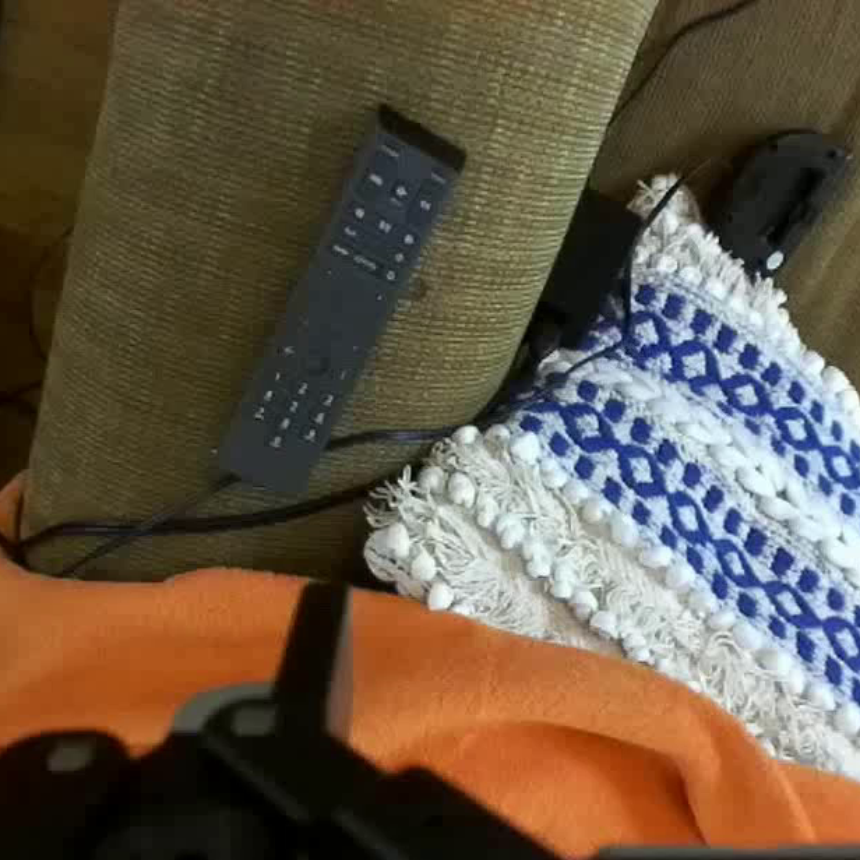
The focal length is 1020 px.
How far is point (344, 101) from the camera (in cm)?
44.6
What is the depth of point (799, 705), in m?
0.564
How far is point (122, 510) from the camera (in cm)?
52.8
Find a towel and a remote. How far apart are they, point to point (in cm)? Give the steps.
Towel: pixel (603, 755), depth ≈ 48.4 cm
Remote: pixel (404, 165), depth ≈ 44.7 cm
Offset in the image plane ≈ 28.3 cm
Depth offset = 48.4 - 44.7 = 3.7 cm
Distance = sqrt(offset in the image plane^2 + depth offset^2) = sqrt(28.3^2 + 3.7^2) = 28.5 cm
